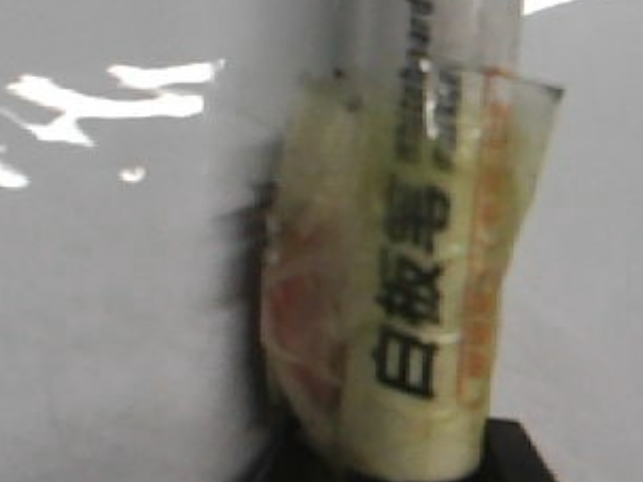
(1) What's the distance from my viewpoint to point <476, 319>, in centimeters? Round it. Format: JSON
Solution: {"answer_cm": 10}
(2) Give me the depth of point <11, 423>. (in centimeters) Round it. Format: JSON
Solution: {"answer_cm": 11}
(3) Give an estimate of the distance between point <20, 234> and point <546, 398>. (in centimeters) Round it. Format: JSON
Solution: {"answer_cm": 7}
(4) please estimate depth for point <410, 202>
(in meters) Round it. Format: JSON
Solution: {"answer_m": 0.09}
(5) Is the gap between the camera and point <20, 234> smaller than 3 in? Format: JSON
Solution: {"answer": false}
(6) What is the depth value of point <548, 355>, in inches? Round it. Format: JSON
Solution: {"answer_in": 5}
